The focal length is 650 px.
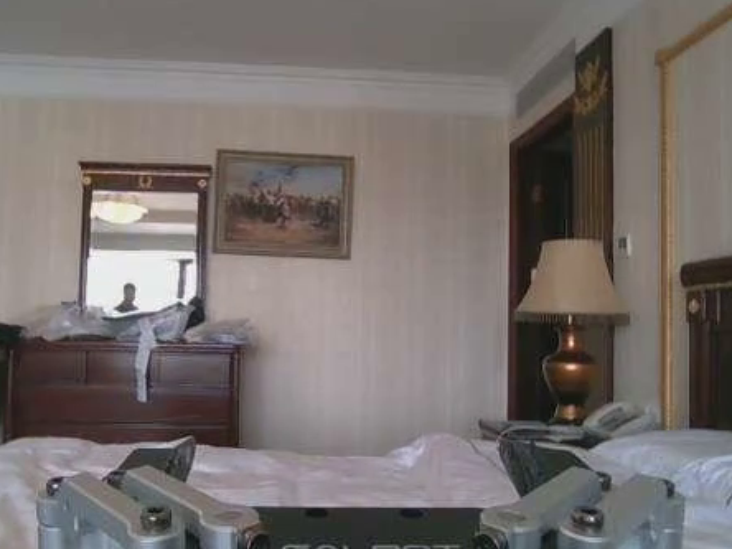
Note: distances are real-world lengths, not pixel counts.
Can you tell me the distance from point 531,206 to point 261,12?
1.871 meters

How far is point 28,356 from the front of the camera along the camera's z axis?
121.96 inches

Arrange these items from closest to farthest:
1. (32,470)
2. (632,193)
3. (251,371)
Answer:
1. (32,470)
2. (632,193)
3. (251,371)

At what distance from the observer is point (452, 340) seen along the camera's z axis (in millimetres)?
3891

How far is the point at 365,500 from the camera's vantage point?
1.287 meters

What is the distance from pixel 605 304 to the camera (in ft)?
8.158

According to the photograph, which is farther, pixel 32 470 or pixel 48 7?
pixel 48 7

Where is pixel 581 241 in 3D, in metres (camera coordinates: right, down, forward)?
(0.826, -0.123, 2.570)

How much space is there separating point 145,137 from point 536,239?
93.36 inches

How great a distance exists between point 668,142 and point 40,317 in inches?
116.31

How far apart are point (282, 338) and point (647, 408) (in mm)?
2052

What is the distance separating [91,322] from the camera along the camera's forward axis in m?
3.201

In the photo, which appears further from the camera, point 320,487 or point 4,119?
point 4,119

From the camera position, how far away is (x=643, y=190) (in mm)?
2590

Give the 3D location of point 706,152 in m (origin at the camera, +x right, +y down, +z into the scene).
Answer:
(1.117, -0.399, 2.226)

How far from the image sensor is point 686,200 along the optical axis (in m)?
2.320

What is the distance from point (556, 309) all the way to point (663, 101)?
849 millimetres

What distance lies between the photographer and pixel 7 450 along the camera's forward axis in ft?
5.038

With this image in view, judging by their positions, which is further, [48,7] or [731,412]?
[48,7]

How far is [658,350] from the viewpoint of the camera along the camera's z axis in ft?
7.962

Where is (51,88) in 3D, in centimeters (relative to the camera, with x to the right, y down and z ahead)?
(-184.1, -109.2, 368.3)

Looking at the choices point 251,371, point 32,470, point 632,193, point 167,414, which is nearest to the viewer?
point 32,470

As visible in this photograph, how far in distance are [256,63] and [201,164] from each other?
66.4cm
